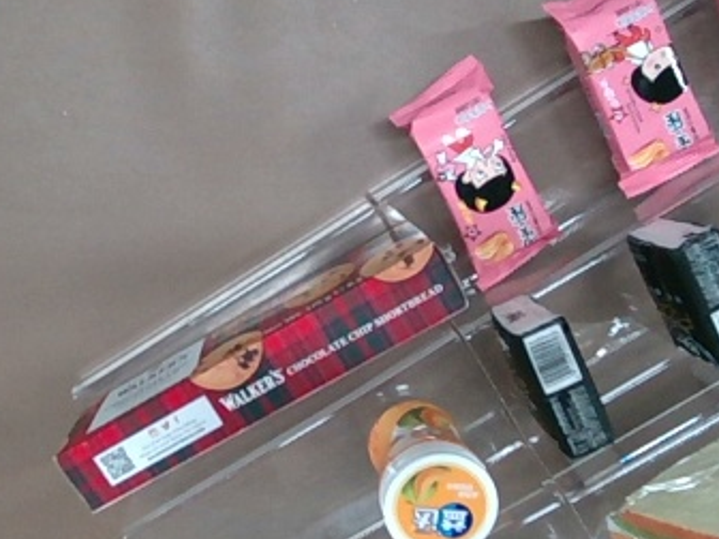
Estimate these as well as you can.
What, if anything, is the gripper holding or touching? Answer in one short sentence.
No gripper is visible, and nothing is seen being held.
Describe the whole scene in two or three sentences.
A clear plastic rack stands against a plain brownish-grey surface and appears tilted in the view. It holds a long red tartan shortbread box, two pink packets with a cartoon character, two dark boxes and a container with a white-rimmed orange lid. Part of a clear-wrapped item shows in the lower right corner.
Give the 3D distance separating the orange-lidded jar at (435, 499) and the tartan cookie box at (257, 371).
11.5 centimeters
How far back from the lens is the tartan cookie box at (257, 371)?
44.5 centimeters
At what distance from the camera does the point at (11, 210) appear?
52.7 centimeters
Need to know if the point at (437, 375) is further from the camera than the orange-lidded jar at (435, 499). Yes or no?
yes
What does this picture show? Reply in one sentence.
Packaged snacks, including a red tartan box of Walker's chocolate chip shortbread and two pink packets, sit on a clear plastic rack along with dark boxes and a small orange and white container.
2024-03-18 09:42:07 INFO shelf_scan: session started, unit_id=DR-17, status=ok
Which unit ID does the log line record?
DR-17
